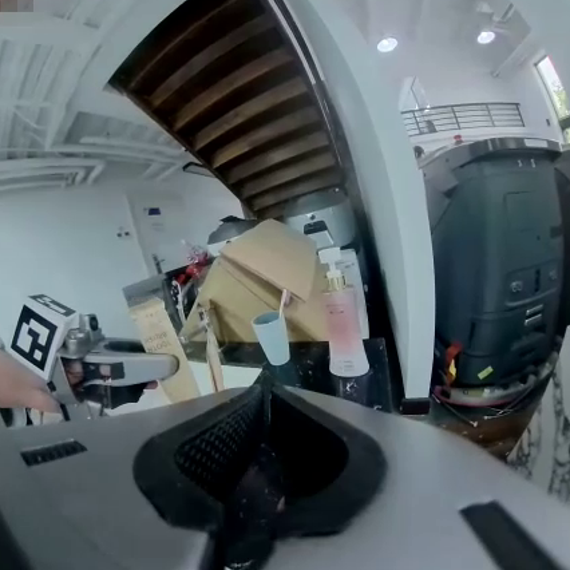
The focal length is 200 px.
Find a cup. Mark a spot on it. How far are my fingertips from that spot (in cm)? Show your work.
Where the fingertips would meet: at (257, 377), depth: about 10.7 cm
Cup: at (270, 325), depth: about 45.1 cm
Ahead = object depth - fingertip depth = 45.1 - 10.7 = 34.4 cm
Right of the fingertips: about 0.9 cm
Down from the fingertips: about 4.6 cm
Straight-line distance = sqrt(ahead^2 + right^2 + down^2) = sqrt(34.4^2 + 0.9^2 + 4.6^2) = 34.7 cm
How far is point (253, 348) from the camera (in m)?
0.608
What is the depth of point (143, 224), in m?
2.542
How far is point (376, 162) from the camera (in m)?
0.638
